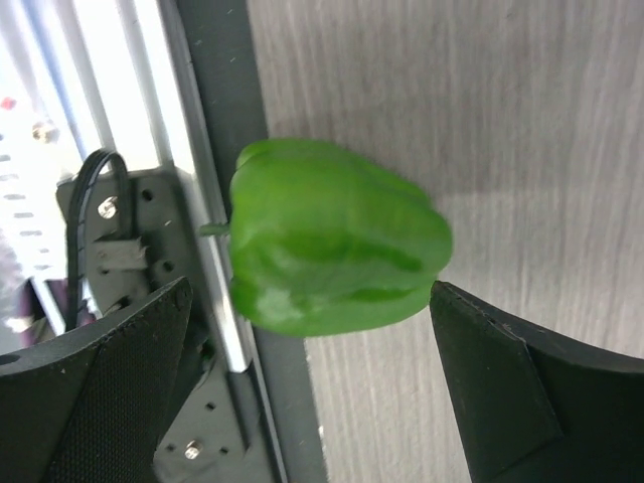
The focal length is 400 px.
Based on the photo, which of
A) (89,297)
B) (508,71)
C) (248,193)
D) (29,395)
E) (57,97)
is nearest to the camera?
(29,395)

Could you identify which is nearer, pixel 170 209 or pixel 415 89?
pixel 415 89

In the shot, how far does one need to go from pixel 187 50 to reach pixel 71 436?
171mm

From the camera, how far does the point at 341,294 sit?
5.71 inches

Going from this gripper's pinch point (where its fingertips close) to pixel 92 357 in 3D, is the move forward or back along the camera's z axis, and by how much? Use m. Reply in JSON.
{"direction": "back", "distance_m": 0.066}

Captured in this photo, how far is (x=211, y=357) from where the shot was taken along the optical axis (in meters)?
0.24

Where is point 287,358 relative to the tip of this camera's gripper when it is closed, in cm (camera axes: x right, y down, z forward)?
(-1.9, 5.5, 10.2)

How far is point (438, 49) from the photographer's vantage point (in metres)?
0.16

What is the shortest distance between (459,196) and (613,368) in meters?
0.12

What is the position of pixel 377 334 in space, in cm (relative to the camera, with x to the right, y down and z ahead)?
(3.1, 5.1, 22.1)

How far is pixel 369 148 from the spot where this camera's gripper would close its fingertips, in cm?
7.5

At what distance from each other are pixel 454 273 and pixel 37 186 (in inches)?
8.93

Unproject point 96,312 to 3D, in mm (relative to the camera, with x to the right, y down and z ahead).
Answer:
(-141, 43, 243)

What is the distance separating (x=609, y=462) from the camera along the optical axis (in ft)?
0.21

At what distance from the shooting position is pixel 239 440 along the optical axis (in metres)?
0.27

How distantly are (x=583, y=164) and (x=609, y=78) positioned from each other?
3.5cm

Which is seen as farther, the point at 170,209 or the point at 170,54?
the point at 170,209

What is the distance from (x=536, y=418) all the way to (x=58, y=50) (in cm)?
23.4

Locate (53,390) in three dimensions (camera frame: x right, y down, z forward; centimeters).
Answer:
(-4.9, 2.7, 7.1)

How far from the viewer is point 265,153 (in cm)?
15.0

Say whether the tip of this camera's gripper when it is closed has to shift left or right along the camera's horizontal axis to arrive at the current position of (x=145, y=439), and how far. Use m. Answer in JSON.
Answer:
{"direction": "left", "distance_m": 0.046}

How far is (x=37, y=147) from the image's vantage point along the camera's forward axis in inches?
7.99

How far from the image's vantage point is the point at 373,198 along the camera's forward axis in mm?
140

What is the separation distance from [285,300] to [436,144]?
0.10 metres

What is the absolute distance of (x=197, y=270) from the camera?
0.22 metres

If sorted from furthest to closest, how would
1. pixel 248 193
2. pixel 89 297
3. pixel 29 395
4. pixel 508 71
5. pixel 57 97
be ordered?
pixel 89 297 > pixel 57 97 > pixel 508 71 > pixel 248 193 > pixel 29 395

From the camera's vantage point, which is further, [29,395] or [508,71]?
[508,71]
